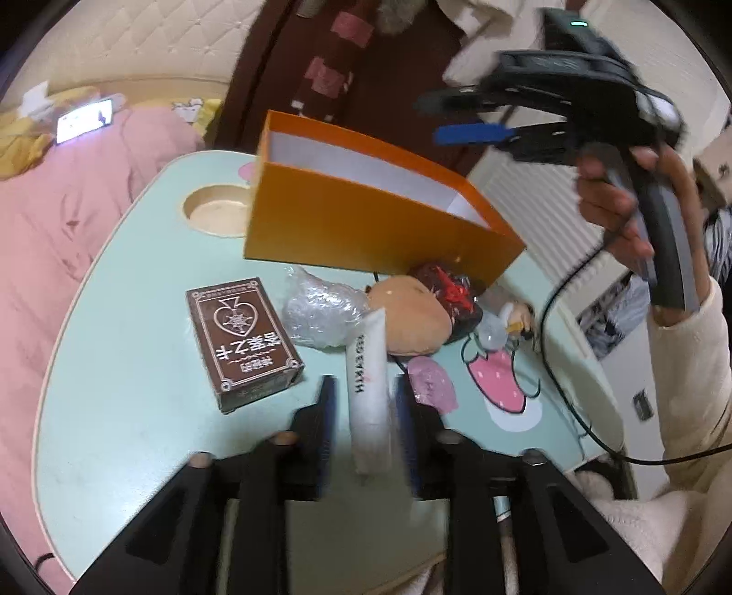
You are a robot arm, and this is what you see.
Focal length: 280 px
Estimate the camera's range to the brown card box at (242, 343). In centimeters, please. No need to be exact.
~10 centimeters
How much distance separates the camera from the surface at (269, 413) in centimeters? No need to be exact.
~11 centimeters
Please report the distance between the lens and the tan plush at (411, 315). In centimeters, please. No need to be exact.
~15 centimeters
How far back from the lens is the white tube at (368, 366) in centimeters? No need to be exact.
~13 centimeters
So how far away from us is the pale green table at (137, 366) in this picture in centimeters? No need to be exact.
~9 centimeters
